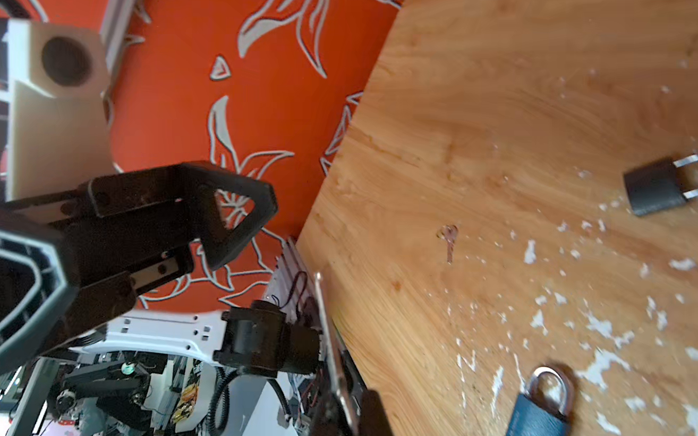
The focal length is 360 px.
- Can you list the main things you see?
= Padlocks, a small key, a wooden tabletop, robot parts, patterned fabric
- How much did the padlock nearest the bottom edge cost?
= I can't tell its price from a photo
- Has the faint loose key near (x=448, y=239) got more than 700 mm of space between it and the camera? Write 1 for yes and 0 for no.
= 0
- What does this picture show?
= It shows a tilted view of a wooden surface with white marks, two padlocks and a small key on it, beside robot parts and an orange-red cloth with a pale leafy pattern.
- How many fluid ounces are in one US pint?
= 16 fluid ounces
